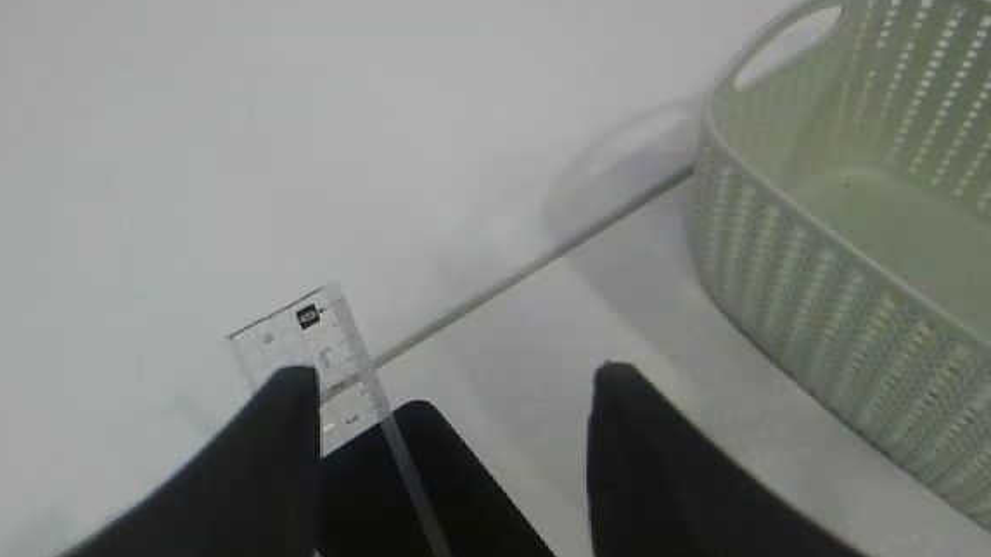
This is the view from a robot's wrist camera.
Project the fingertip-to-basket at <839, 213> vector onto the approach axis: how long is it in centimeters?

26.3 cm

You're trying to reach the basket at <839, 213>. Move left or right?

Right

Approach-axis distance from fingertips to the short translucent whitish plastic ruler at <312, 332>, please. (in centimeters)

7.7 cm

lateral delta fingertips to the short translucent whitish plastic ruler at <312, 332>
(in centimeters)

Left by 3.3 cm

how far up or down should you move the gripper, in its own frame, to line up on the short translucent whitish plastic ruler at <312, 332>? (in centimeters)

Down by 3.0 cm

